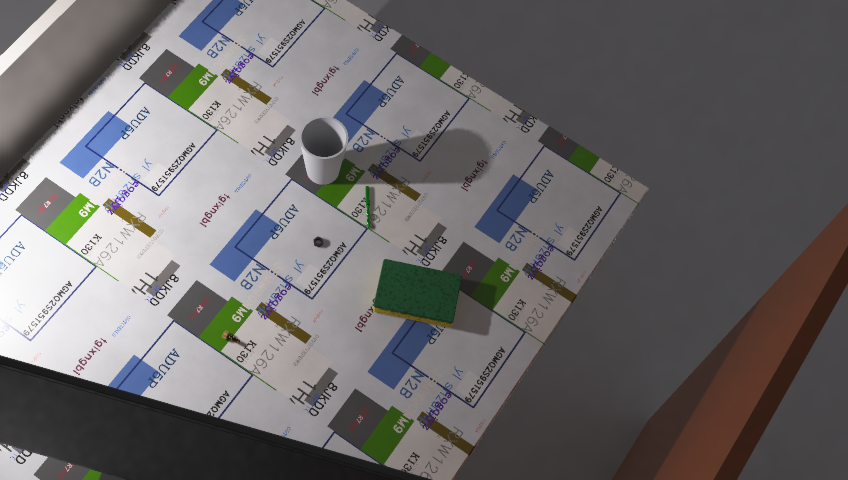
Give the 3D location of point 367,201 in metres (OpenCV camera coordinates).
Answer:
(-0.082, -0.056, 1.780)

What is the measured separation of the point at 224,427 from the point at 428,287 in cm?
64.4

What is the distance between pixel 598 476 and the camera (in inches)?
97.93

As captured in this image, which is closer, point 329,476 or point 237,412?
point 329,476

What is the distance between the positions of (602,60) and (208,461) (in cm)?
189.3

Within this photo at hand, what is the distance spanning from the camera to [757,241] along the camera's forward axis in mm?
2739

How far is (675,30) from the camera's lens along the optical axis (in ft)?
9.692

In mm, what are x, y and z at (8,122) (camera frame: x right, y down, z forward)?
(-582, -165, 1722)

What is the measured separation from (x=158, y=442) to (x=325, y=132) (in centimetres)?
65.1

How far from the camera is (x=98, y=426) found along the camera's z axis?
1229 mm

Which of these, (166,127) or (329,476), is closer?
(329,476)

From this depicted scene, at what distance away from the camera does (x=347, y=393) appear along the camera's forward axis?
65.58 inches

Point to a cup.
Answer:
(323, 143)

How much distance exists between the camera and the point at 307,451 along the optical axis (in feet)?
3.616

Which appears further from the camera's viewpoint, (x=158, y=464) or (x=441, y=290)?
(x=441, y=290)

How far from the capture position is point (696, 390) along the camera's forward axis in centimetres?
197.2

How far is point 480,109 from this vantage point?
1.867 meters

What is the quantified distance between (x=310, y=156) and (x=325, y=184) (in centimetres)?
9.7
